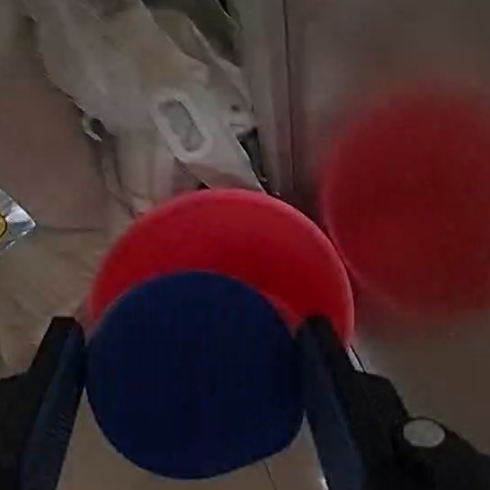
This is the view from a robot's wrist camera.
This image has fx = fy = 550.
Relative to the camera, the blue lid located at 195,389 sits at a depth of 4.1 inches.
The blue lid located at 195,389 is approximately 1.6 inches in width.
